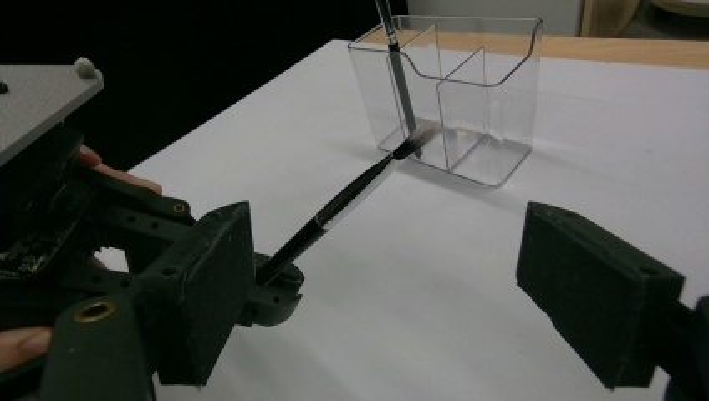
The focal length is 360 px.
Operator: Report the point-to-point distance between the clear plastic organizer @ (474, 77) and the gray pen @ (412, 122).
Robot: Approx. 5.6 cm.
